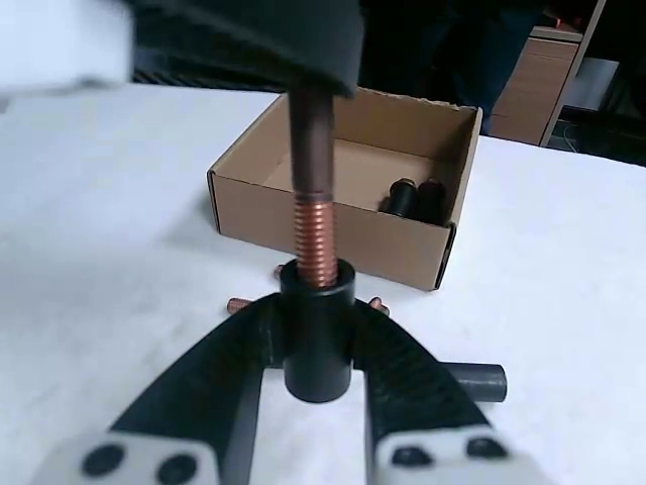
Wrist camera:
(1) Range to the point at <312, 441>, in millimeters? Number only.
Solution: 210
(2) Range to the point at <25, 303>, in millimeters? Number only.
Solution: 263
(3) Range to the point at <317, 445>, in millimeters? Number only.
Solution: 208
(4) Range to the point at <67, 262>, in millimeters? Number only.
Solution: 288
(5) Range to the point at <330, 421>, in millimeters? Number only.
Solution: 217
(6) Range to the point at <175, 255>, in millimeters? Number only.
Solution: 296
